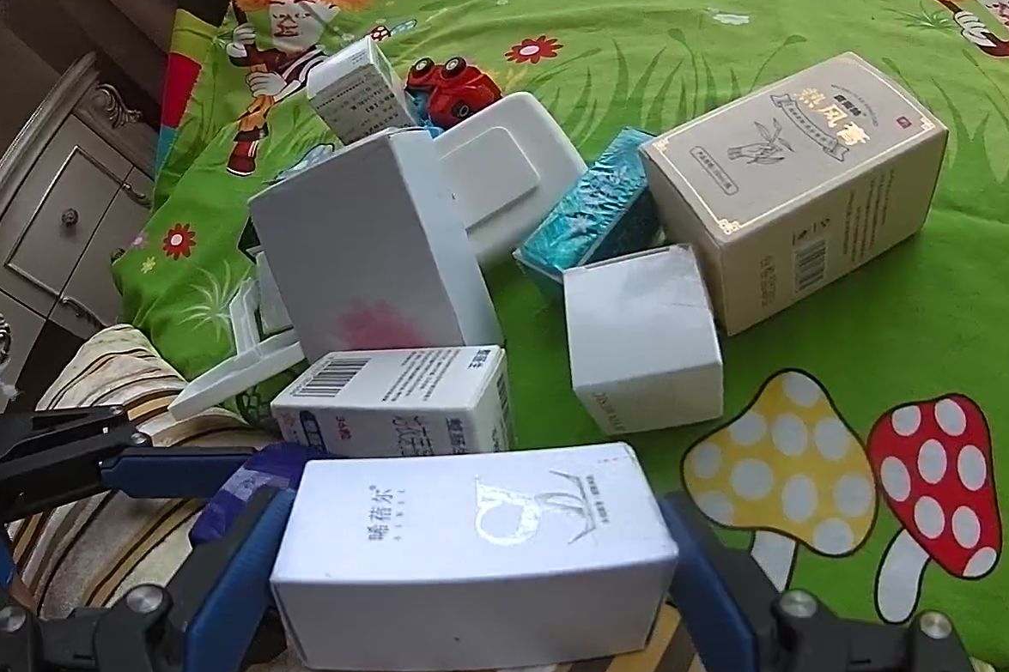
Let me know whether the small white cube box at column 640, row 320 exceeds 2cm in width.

yes

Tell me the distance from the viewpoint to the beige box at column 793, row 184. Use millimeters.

Roughly 121mm.

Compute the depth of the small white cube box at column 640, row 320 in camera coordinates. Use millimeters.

Around 137mm.

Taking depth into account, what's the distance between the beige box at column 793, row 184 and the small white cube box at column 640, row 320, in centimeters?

About 6cm.

